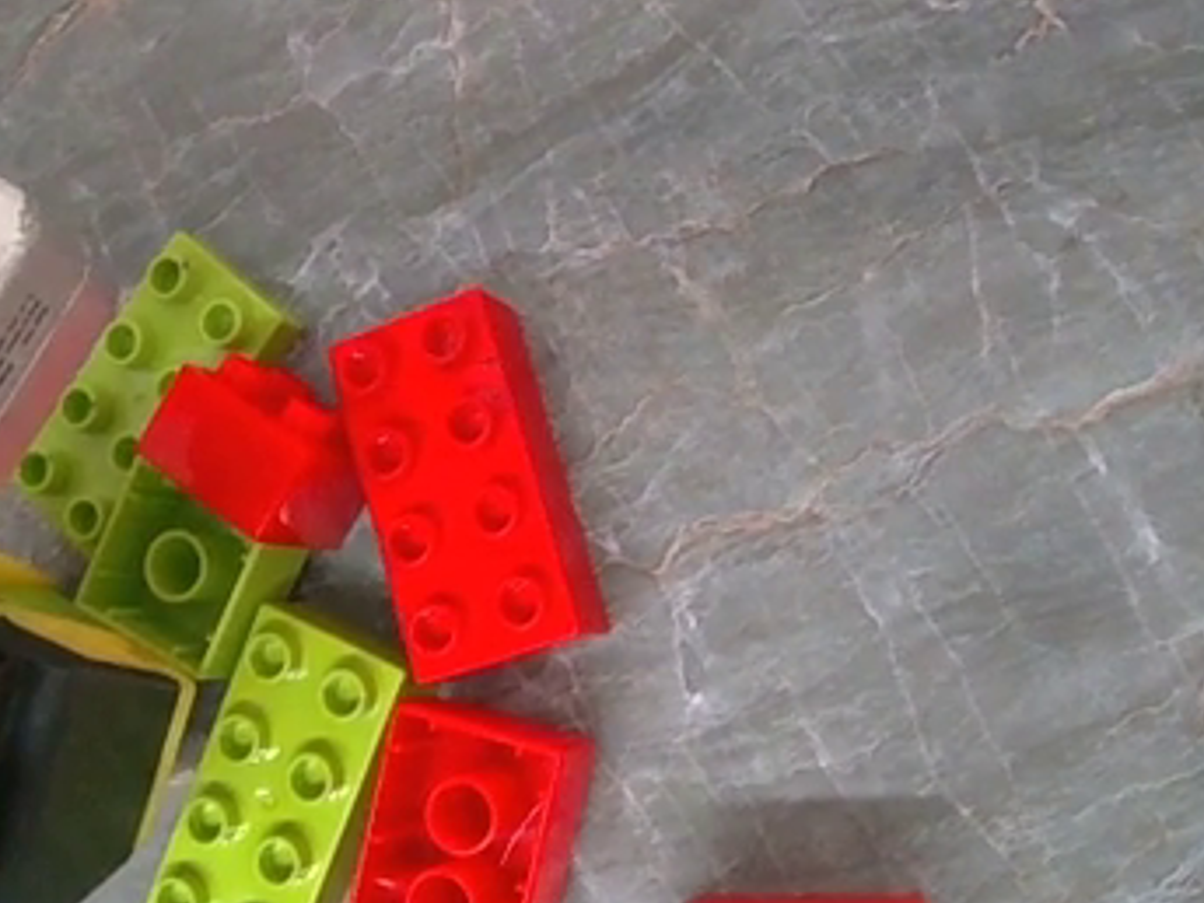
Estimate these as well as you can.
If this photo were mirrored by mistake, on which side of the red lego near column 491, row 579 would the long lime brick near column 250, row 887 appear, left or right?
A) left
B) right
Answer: B
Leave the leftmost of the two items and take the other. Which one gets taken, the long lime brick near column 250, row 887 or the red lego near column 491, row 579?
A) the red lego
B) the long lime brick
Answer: A
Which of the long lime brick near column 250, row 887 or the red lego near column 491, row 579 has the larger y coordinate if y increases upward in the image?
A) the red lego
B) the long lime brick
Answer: A
